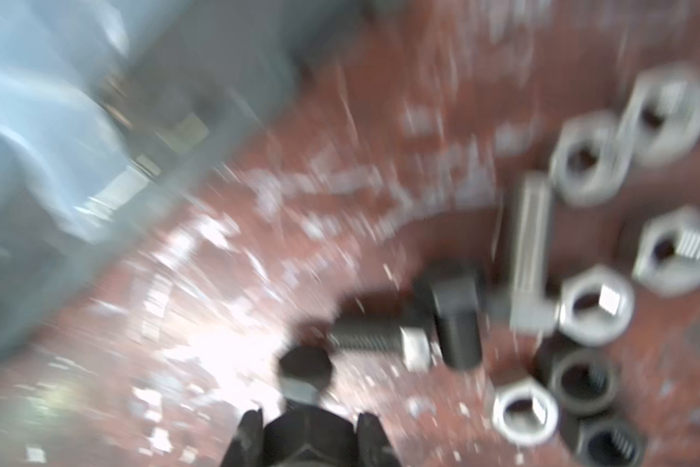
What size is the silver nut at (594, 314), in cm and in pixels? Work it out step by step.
Physical size ≈ 2.9 cm
Endpoints: (589, 345), (603, 265)
Size in pixels = √((603 − 589)² + (345 − 265)²) = 81 px
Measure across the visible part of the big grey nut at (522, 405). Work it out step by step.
Physical size ≈ 2.5 cm
Endpoints: (502, 435), (538, 382)
Size in pixels = √((538 − 502)² + (435 − 382)²) = 64 px
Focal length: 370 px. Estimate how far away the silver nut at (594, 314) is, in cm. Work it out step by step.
Distance = focal length × physical size ÷ size in pixels = 370 × 2.9 ÷ 81 = 13.2 cm
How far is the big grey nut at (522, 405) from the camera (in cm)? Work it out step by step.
Distance = focal length × physical size ÷ size in pixels = 370 × 2.5 ÷ 64 = 14.5 cm
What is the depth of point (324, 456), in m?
0.08
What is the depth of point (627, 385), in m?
0.15
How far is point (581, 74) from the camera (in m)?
0.13
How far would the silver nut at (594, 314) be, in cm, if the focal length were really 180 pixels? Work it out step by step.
Distance = focal length × physical size ÷ size in pixels = 180 × 2.9 ÷ 81 = 6.4 cm
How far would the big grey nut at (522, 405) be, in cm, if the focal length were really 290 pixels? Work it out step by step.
Distance = focal length × physical size ÷ size in pixels = 290 × 2.5 ÷ 64 = 11.3 cm
